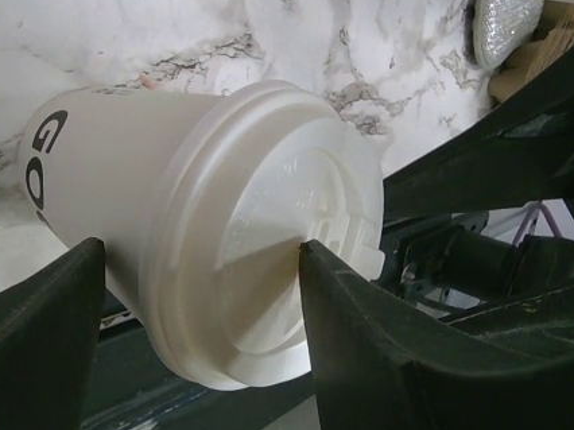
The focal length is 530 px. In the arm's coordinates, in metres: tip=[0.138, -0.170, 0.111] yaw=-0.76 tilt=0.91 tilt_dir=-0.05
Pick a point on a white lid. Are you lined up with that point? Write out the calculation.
White lid: at (270, 175)
Where the gripper would land if lowered straight down: (201, 249)
Gap right in the image ≈ 0.006 m
Gap up in the image ≈ 0.026 m
Image right, in the arm's axes = (cos(yaw), sin(yaw)) = (cos(-0.76), sin(-0.76)) = (0.725, -0.689)
Image up, in the arm's axes = (-sin(yaw), cos(yaw)) = (0.689, 0.725)
Move = gap right × image right + gap up × image up = 0.006 × (0.725, -0.689) + 0.026 × (0.689, 0.725) = (0.022, 0.015) m
Target = tip + move = (0.138, -0.170) + (0.022, 0.015) = (0.160, -0.155) m
Distance to move = √(0.022² + 0.015²) = 0.027 m
Lined up (within 0.02 m)? 0.027 ≥ 0.02, so no
